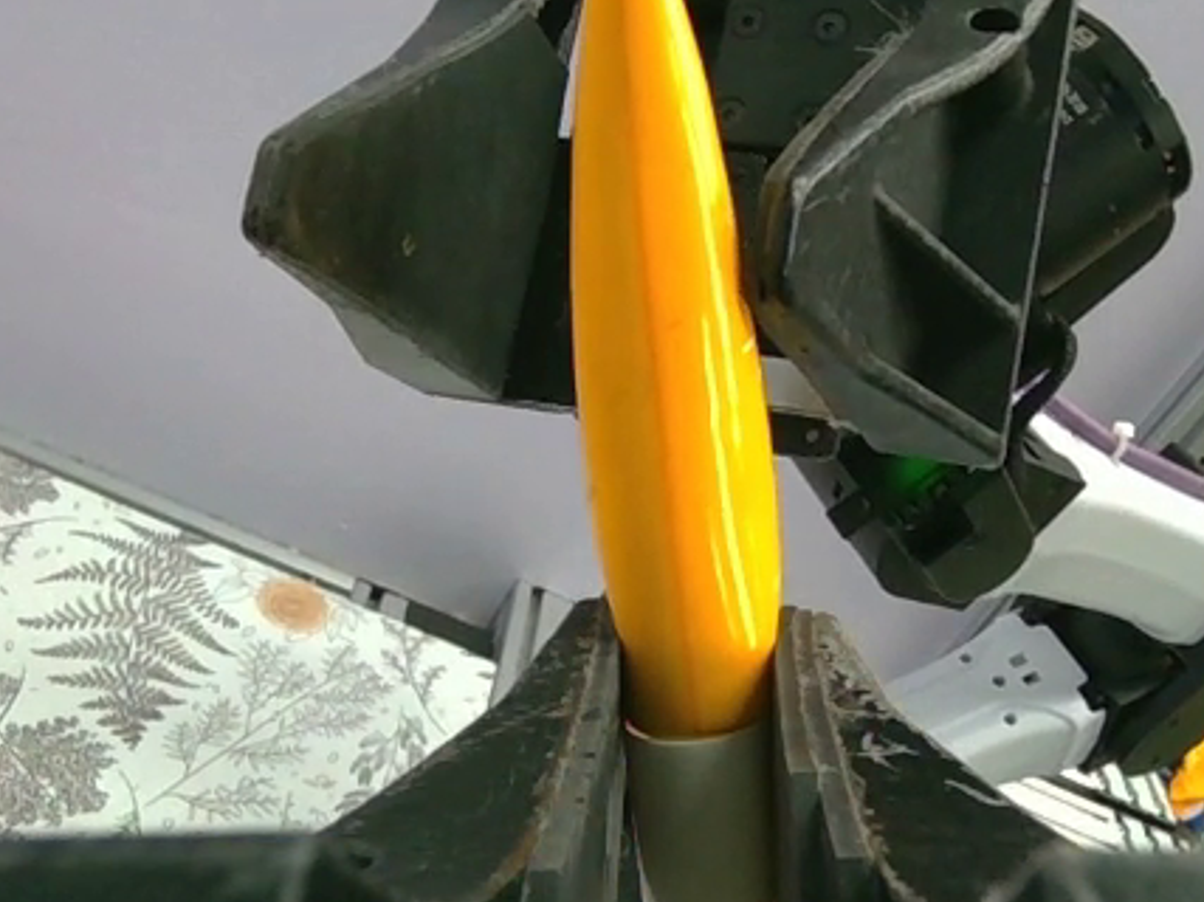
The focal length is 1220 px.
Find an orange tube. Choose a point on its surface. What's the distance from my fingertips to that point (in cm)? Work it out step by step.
Where the fingertips would meet: at (715, 637), depth ≈ 14.9 cm
Orange tube: at (672, 401), depth ≈ 12.0 cm
Ahead = object depth - fingertip depth = 12.0 - 14.9 = -2.9 cm
Right of the fingertips ≈ -0.4 cm
Down from the fingertips ≈ -2.7 cm
Straight-line distance = √(ahead² + right² + down²) = √((-2.9)² + (-0.4)² + (-2.7)²) = 4.0 cm
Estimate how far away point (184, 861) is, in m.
0.034
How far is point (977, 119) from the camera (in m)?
0.189
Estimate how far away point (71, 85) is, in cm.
63.3
